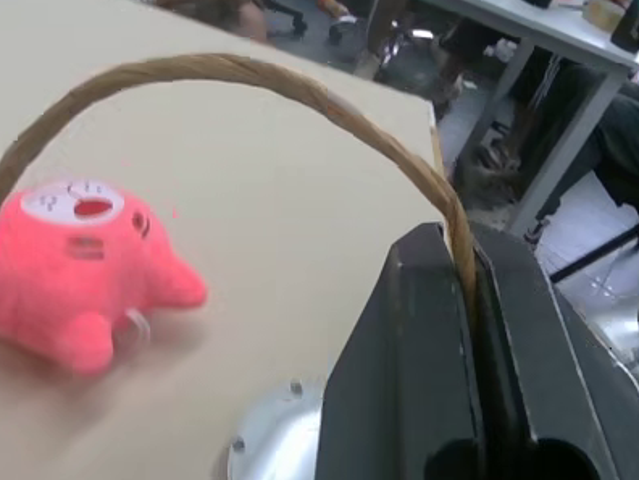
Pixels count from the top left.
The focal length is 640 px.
the depth at the table located at (549, 16)? (Unit: mm) Roughly is fine.
around 1004 millimetres

Identify whichever of point (512, 306) and point (76, 269) lies farther from the camera.
point (76, 269)

Which is at a greater distance from the camera, point (66, 464) or point (331, 440)?
point (66, 464)

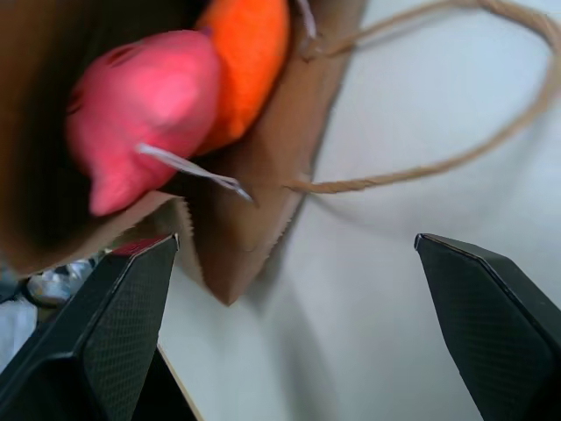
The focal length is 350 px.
the depth at the orange plush toy located at (250, 53)? (Unit: mm) Roughly is fine.
around 168 millimetres

Identify whichever of point (173, 74) and point (110, 256) lies farther from the camera.
point (173, 74)

Which is at a greater distance from the camera, point (277, 44) or point (505, 380)?
point (277, 44)

